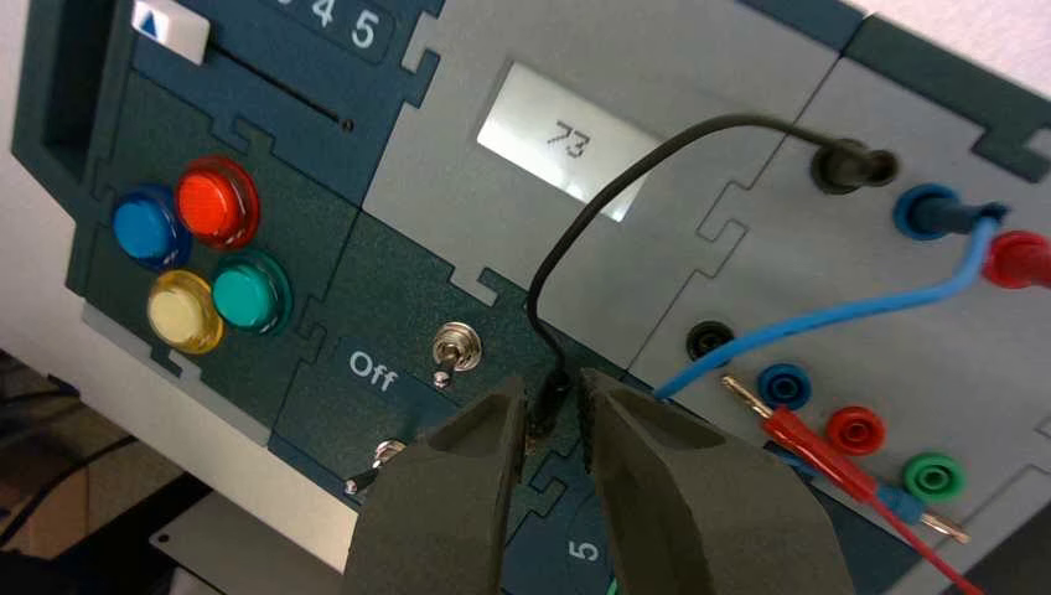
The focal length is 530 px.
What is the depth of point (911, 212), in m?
0.13
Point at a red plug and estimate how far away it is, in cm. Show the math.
Pixel: (1016, 269)
Edges: (1016, 231), (1016, 288)
Size in the image = 288 - 231 = 57 px
Physical size ≈ 1.4 cm
Depth = focal length * physical size / size in the image = 530 * 1.4 / 57 = 13.0 cm
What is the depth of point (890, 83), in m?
0.13
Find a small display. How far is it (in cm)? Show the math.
Pixel: (549, 130)
Edges: (494, 100), (621, 171)
Size in the image = sqrt((621 - 494)^2 + (171 - 100)^2) = 145 px
Physical size ≈ 4.2 cm
Depth = focal length * physical size / size in the image = 530 * 4.2 / 145 = 15.4 cm
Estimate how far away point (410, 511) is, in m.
0.07
